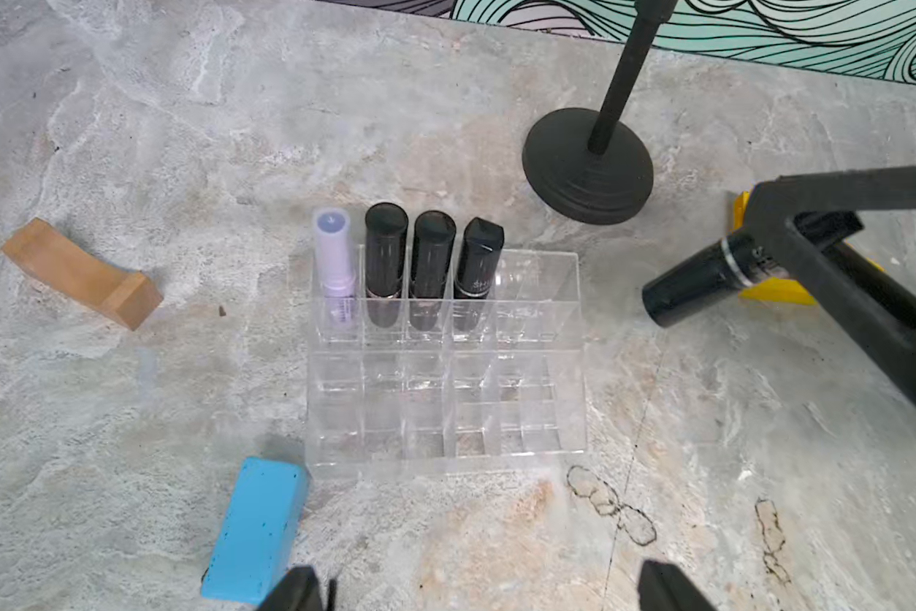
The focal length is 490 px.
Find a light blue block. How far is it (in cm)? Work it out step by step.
Position in the image: (246, 571)
Edges: (224, 522), (292, 545)
Size in pixels = sqrt((292 - 224)^2 + (545 - 522)^2) = 72 px
Actual size: about 3.2 cm
Distance = focal length * actual size / size in pixels = 490 * 3.2 / 72 = 21.8 cm
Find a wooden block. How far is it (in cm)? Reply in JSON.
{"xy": [120, 294], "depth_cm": 27.4}
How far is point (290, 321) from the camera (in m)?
0.308
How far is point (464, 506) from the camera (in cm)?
27.6
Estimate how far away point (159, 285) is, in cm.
30.3
